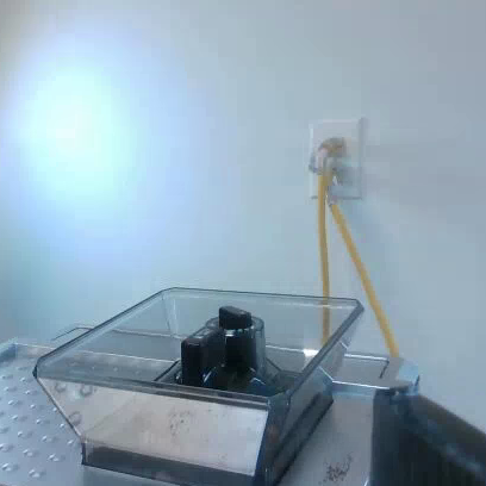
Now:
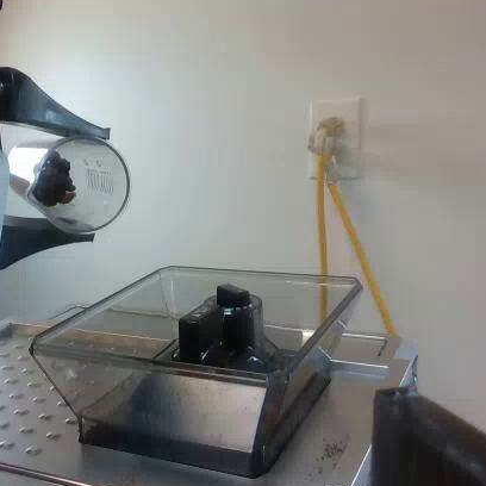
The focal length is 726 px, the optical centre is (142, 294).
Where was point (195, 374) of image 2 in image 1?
[198, 397]
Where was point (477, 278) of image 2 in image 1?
[479, 297]
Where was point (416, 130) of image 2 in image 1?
[416, 150]
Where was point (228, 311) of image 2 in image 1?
[230, 333]
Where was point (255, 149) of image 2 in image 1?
[256, 169]
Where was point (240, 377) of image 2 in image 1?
[241, 399]
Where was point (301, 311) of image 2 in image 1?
[304, 331]
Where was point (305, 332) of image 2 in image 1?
[307, 353]
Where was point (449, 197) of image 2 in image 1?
[450, 216]
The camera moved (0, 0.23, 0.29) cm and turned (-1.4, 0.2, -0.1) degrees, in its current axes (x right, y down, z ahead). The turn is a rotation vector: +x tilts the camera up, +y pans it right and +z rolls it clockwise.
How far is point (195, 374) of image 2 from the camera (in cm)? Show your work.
Match in image 1: (198, 397)
Lens distortion: small
Corrected for the turn = (198, 397) rotated by (1.4, -0.2, 0.1) degrees = (195, 379)
Shift in y = 379 - 374 = 5 px, too small to triangulate
Depth by eye ~ 31.6 cm
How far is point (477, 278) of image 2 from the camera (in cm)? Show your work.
Match in image 1: (479, 297)
Lens distortion: small
Corrected for the turn = (479, 297) rotated by (1.4, -0.2, 0.1) degrees = (476, 280)
Shift in y = 280 - 278 = 2 px, too small to triangulate
Depth by eye ~ 108.3 cm
